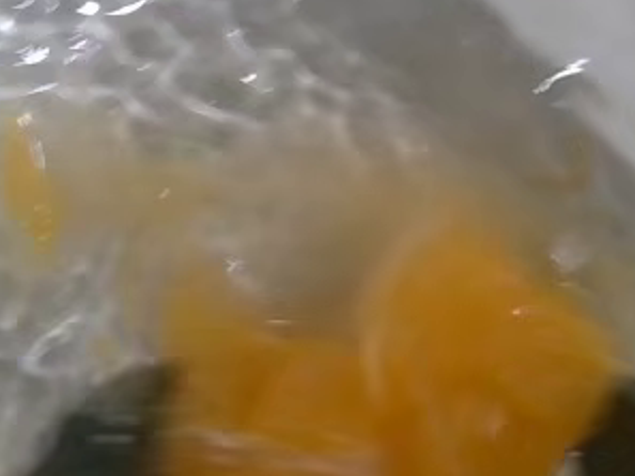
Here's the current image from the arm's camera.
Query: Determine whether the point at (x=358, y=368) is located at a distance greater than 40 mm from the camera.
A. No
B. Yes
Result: B
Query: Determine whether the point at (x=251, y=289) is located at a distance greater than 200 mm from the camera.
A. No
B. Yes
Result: A
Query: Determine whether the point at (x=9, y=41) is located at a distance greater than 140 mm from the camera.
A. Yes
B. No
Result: B
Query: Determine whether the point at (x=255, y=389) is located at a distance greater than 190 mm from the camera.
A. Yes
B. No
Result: B
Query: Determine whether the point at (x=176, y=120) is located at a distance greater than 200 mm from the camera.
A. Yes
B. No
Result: B
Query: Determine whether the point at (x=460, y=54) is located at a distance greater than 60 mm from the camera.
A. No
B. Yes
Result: B
